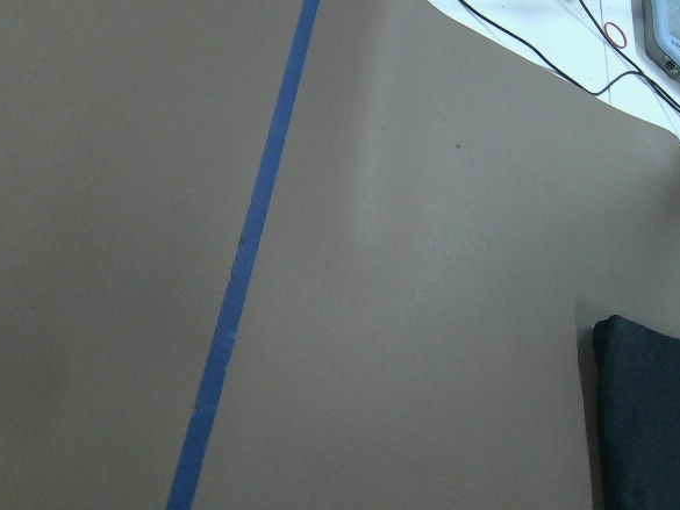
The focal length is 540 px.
- How far off is the surface at (478,445) from whoever took this picture? (Unit: cm)
- 29.1 cm
- distance camera the surface at (58,295)
(Unit: cm)
- 22.9 cm
- Quick check: how far is the surface at (546,500) from the surface at (493,191)? (Unit: cm)
- 19.2 cm
